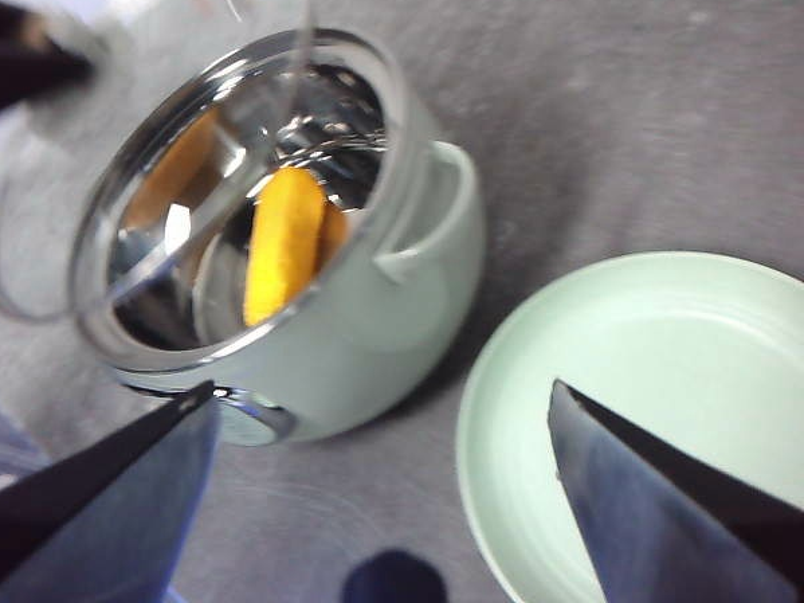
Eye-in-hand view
To get the lid seen at (149, 207) centred in the shot as soon as possible, should the camera turn left or right?
(A) left
(B) right

(A) left

If the lid seen at (149, 207) were pushed directly toward the centre of the photo, which way would it move in the image, left or right?
(A) left
(B) right

(B) right

Suppose the planner flips the frame vertically. Which side, left or right, holds the plate seen at (683, 340)?
(A) right
(B) left

(A) right

